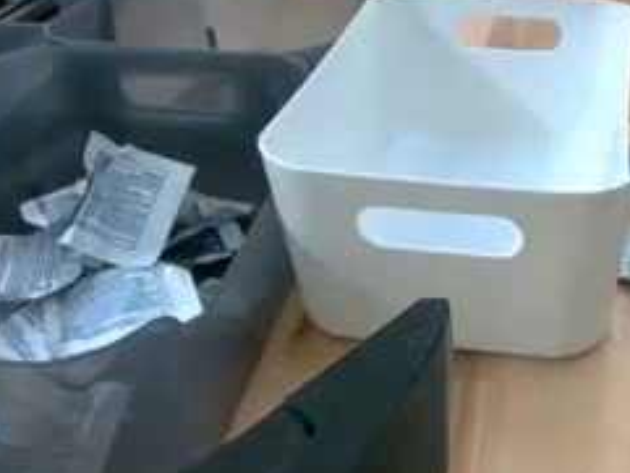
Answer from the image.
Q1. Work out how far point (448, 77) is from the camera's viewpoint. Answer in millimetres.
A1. 445 millimetres.

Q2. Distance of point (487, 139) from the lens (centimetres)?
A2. 45.4 centimetres.

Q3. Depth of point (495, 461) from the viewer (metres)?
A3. 0.290 metres.

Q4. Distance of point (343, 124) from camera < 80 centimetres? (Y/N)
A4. Y.

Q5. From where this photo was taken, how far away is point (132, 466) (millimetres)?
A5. 270 millimetres.

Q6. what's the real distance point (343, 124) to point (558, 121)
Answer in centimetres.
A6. 12.2 centimetres.

